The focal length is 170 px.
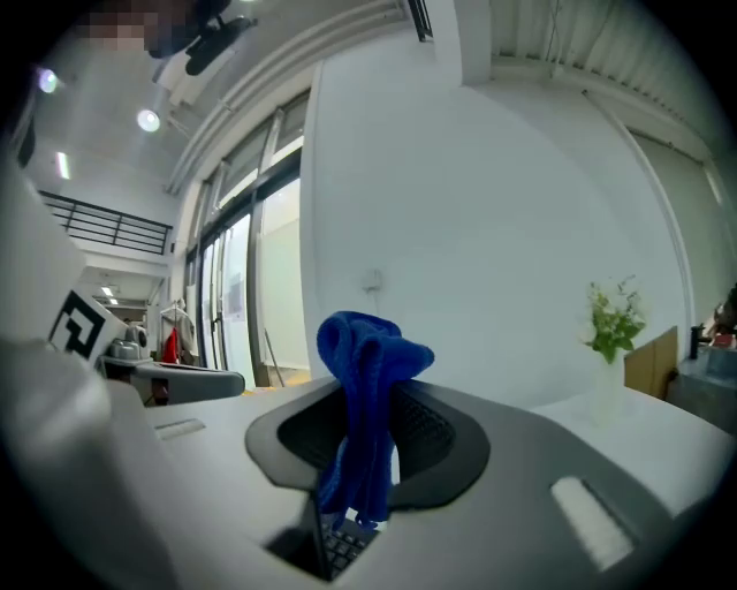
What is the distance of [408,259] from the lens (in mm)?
686

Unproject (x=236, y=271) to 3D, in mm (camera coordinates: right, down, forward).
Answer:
(-1585, -221, 1738)

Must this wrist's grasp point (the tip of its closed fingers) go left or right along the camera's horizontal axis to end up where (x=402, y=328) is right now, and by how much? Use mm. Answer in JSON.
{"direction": "right", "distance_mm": 129}

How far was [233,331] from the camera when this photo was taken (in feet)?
5.492

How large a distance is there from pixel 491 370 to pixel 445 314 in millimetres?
274

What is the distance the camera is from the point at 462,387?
1.820 ft

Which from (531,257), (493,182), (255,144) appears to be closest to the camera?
(531,257)

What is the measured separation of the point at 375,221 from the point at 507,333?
697mm

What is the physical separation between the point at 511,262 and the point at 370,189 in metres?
0.695

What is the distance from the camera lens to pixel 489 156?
581 millimetres

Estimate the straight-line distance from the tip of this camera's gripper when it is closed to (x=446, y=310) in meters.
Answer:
0.583

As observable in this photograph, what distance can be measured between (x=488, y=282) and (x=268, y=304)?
1.678m

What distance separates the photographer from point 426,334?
0.632 meters

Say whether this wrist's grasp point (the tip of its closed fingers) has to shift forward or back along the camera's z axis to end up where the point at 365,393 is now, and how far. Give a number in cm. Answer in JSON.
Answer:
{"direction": "back", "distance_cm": 1.9}

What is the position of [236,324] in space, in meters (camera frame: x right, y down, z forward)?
(-1.515, 0.384, 1.648)

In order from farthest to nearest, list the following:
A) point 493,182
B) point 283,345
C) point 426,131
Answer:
point 283,345, point 426,131, point 493,182

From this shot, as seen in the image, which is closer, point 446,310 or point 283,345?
point 446,310

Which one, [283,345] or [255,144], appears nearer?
[283,345]

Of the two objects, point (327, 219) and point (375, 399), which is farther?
point (327, 219)

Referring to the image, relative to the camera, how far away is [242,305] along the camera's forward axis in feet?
5.312

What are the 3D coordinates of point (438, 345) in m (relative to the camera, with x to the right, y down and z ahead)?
(0.250, 0.206, 0.611)

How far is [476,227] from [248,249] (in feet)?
6.441

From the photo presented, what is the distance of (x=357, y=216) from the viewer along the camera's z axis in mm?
788

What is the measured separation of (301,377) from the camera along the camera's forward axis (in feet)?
4.260

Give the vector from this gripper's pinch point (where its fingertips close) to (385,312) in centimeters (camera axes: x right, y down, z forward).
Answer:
(6.3, 3.9, 59.4)

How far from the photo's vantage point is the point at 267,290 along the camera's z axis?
4.958 feet

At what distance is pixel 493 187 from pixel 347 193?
26.97 inches
